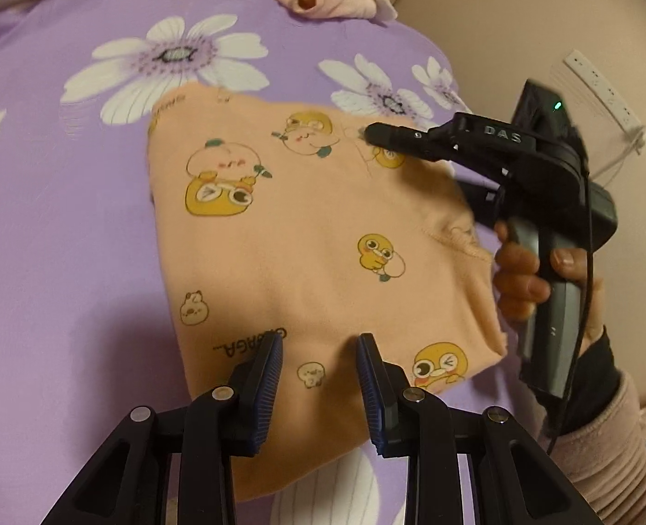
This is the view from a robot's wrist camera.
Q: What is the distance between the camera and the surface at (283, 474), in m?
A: 0.095m
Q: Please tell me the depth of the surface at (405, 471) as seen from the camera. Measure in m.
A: 0.125m
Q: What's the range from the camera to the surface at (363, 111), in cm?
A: 29.5cm
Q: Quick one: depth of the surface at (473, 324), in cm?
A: 15.8cm
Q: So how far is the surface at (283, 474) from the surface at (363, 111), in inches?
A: 13.3in
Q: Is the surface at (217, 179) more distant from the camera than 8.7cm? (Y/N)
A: Y
